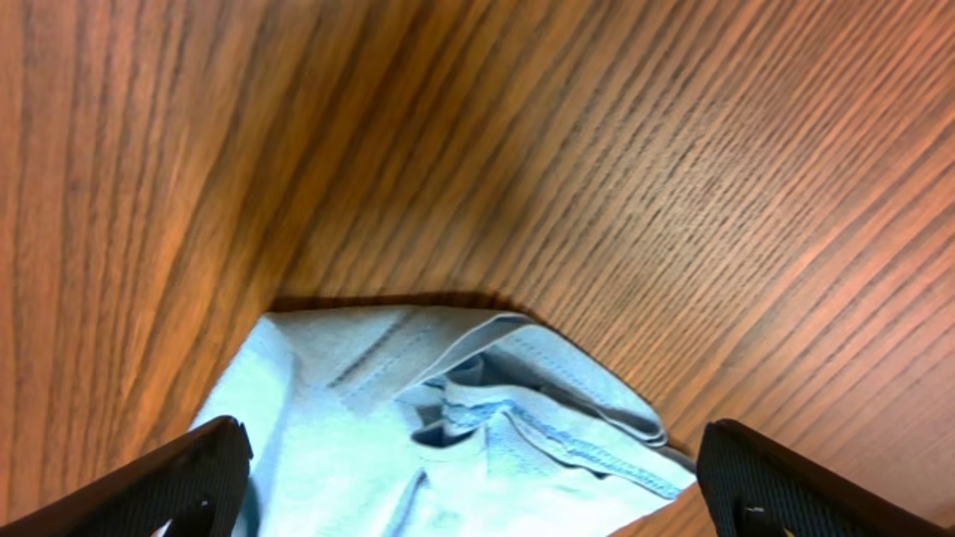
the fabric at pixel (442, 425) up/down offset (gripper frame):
down by 0.038m
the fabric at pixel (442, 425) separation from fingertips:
0.060m
